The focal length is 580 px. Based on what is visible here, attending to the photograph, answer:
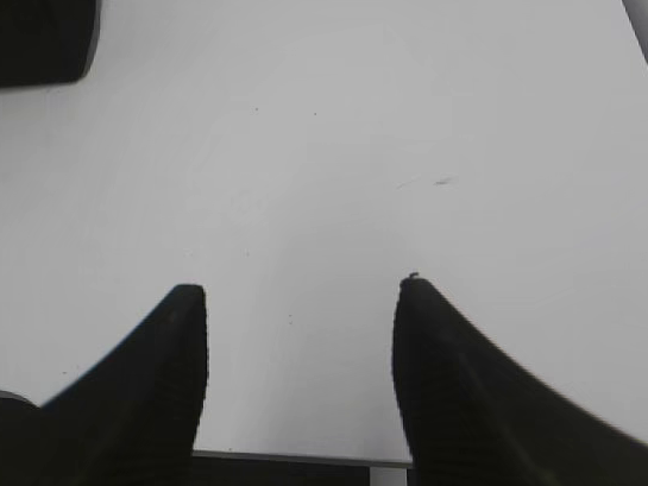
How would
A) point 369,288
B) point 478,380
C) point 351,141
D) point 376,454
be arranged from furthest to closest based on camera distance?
point 351,141 > point 369,288 > point 376,454 > point 478,380

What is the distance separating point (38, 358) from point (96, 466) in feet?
0.962

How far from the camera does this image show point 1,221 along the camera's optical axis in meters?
0.361

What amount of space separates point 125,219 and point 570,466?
33.9 centimetres

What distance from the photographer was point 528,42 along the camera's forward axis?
1.491 ft

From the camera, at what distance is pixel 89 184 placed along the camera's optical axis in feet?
1.237

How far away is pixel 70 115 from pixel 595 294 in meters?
0.361

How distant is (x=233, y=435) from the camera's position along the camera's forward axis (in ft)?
1.009

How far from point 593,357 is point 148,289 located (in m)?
0.256

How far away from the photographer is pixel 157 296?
0.342 metres

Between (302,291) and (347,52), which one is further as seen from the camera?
(347,52)

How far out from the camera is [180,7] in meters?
0.462

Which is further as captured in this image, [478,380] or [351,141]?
[351,141]

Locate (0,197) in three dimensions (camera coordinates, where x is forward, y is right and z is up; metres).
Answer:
(0.369, -0.206, 0.029)

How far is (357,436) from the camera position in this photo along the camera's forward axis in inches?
12.20

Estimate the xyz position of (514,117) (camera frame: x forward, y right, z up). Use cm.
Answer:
(41.7, 13.6, 9.0)

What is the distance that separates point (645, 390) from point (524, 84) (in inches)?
8.84

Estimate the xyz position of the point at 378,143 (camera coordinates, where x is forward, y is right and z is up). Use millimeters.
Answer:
(402, 38, 69)

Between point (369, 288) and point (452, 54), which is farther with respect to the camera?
point (452, 54)

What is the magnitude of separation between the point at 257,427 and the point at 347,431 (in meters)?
0.047

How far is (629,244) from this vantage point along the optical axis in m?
0.370

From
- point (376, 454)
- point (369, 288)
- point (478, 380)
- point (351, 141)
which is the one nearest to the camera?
point (478, 380)

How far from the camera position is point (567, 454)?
6.7cm
